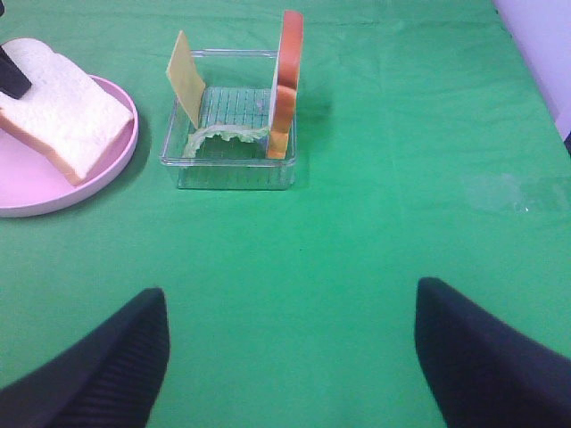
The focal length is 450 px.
Q1. Find the distance between the point at (77, 144) and the camera. Measure in millimeters. Answer in JSON.
A1. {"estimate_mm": 461}

Q2. Check if the point at (441, 344) is closer to camera than the point at (297, 252). Answer in JSON.
A2. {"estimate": true}

Q3. Estimate the distance from the camera to the point at (34, 193). Measure in millimeters. Answer in JSON.
A3. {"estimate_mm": 447}

Q4. At what distance from the camera does the point at (232, 85) appear in millimeters? Answer in JSON.
A4. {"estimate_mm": 577}

